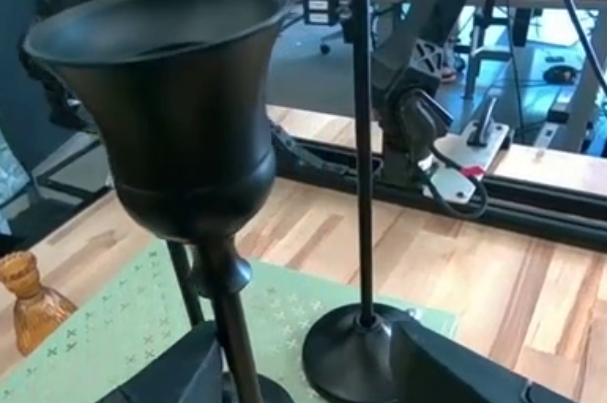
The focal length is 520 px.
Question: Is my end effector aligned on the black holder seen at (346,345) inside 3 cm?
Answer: No

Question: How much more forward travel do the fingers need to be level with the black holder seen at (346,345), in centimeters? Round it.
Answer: Approximately 13 cm

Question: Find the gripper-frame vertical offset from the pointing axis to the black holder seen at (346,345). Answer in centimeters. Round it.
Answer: Down: 7 cm

